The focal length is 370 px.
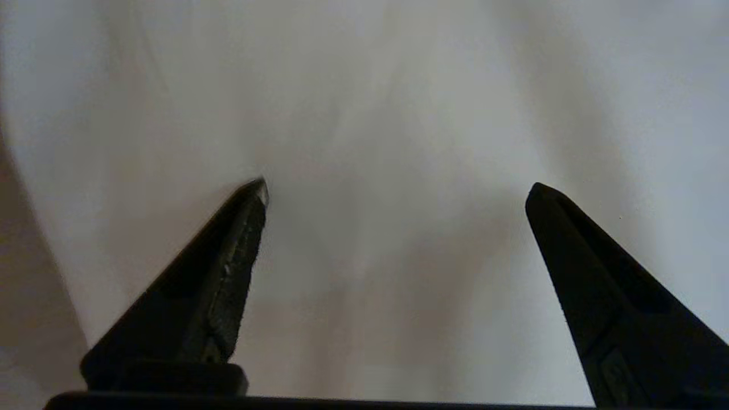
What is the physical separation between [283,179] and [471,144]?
71 millimetres

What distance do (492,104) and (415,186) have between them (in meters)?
0.04

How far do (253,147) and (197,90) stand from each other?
0.03m

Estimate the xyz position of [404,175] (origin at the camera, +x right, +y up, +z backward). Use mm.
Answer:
(14, 13, -138)

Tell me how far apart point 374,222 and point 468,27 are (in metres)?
0.08

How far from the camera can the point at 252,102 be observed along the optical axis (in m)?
0.13

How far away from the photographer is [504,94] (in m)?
0.14

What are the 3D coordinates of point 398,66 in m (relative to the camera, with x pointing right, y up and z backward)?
(0.011, 0.053, -0.134)

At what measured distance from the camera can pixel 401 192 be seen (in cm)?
13.8

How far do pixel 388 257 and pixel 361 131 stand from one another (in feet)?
0.15

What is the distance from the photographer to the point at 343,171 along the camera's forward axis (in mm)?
135

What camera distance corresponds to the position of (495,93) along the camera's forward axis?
13.7 centimetres

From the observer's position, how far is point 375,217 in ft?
0.45

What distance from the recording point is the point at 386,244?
13.6 centimetres

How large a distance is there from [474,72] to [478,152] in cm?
3.0

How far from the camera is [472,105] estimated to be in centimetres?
13.8

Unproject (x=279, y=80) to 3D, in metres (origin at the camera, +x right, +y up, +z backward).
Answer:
(-0.031, 0.047, -0.131)

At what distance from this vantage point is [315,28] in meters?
0.13
